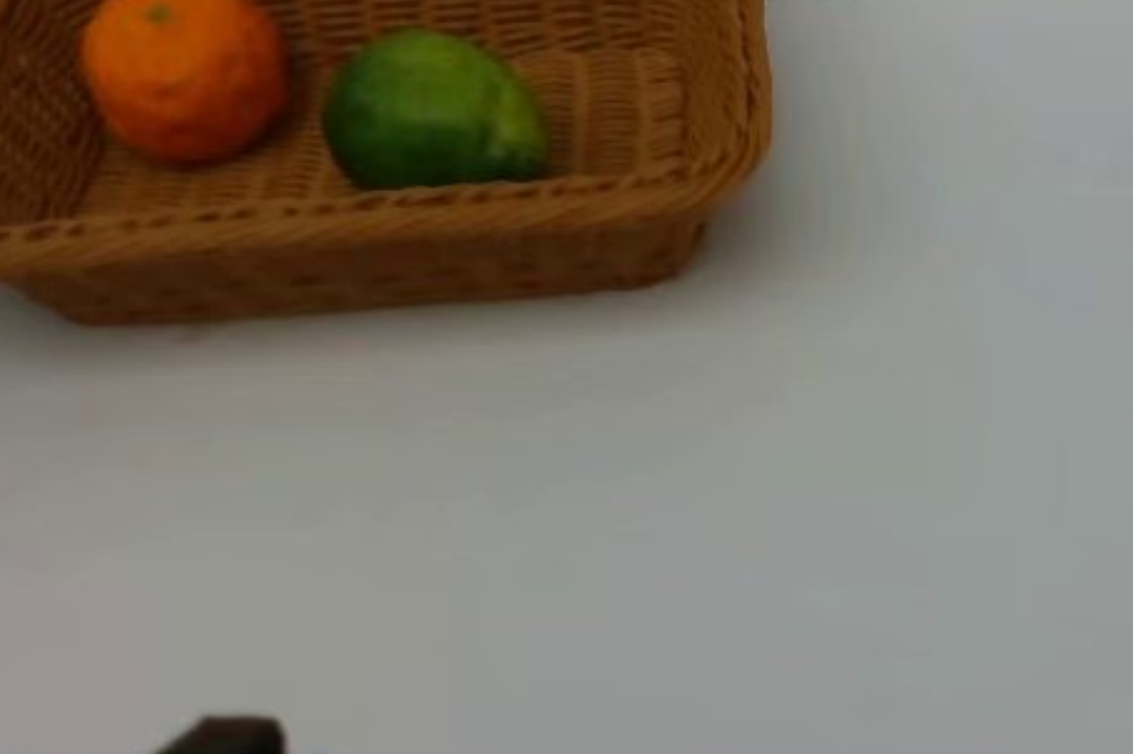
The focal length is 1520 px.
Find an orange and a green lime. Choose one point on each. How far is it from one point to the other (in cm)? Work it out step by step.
Orange: at (184, 66), depth ≈ 57.8 cm
Green lime: at (424, 108), depth ≈ 54.7 cm
Difference in the image plane ≈ 9.9 cm
Depth difference = 57.8 - 54.7 = 3.1 cm
Straight-line distance = √(difference in the image plane² + depth difference²) = √(9.9² + 3.1²) = 10.4 cm
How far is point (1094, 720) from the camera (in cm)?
43.4
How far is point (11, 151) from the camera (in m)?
0.579
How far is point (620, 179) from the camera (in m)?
0.515
